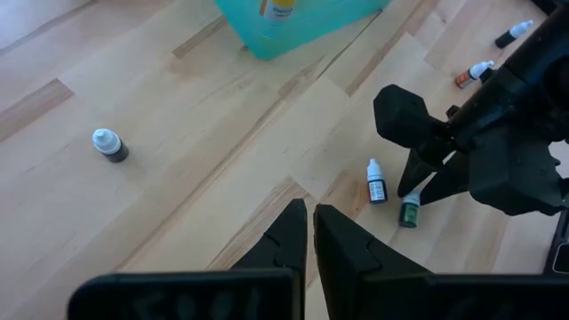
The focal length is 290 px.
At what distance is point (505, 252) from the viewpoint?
1.118 ft

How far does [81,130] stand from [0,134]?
58mm

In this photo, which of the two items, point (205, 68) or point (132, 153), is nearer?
point (132, 153)

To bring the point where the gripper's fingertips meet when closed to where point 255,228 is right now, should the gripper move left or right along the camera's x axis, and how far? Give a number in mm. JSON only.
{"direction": "left", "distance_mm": 40}

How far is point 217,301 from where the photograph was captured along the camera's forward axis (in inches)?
1.42

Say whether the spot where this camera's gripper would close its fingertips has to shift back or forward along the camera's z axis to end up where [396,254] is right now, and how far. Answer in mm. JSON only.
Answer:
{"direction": "back", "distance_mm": 43}

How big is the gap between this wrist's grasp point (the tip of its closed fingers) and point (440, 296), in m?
0.07

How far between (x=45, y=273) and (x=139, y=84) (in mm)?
179

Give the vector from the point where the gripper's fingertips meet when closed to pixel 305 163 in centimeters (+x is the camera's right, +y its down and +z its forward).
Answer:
(0.9, -1.9, 19.5)

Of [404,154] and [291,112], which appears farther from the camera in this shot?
[404,154]

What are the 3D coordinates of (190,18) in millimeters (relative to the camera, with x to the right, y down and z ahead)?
(-107, -161, 318)

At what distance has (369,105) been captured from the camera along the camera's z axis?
1.146 feet

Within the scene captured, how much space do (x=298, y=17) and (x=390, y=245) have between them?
0.855 ft

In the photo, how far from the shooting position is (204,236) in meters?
0.26

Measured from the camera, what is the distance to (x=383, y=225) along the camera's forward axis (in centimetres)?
30.9

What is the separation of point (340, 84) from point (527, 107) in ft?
0.61

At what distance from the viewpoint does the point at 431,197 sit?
30.2 centimetres

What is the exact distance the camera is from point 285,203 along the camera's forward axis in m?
0.29

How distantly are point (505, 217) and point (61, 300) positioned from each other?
0.47 metres

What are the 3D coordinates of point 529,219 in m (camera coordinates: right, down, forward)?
(0.312, 0.072, 0.366)

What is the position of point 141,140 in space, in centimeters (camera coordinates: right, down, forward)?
(-13.5, -2.1, 26.7)

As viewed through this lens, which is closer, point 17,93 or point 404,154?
point 17,93

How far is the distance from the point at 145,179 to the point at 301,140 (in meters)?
0.16

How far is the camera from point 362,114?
13.50 inches

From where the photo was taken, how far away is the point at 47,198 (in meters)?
0.23
